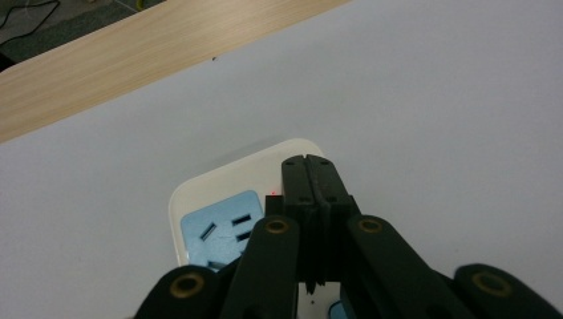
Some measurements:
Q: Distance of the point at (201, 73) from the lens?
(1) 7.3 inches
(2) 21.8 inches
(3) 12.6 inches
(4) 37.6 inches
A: (1)
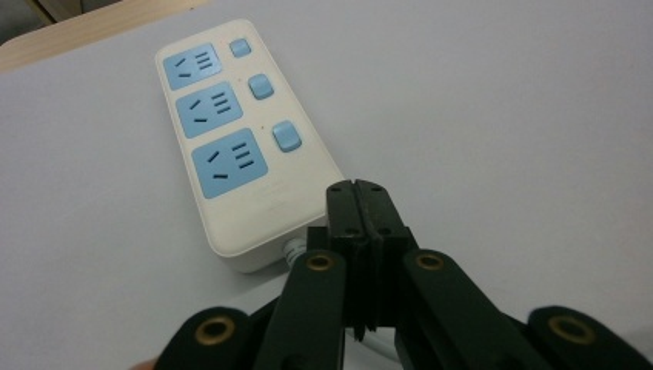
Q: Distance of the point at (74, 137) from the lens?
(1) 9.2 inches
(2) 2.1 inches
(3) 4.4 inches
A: (1)
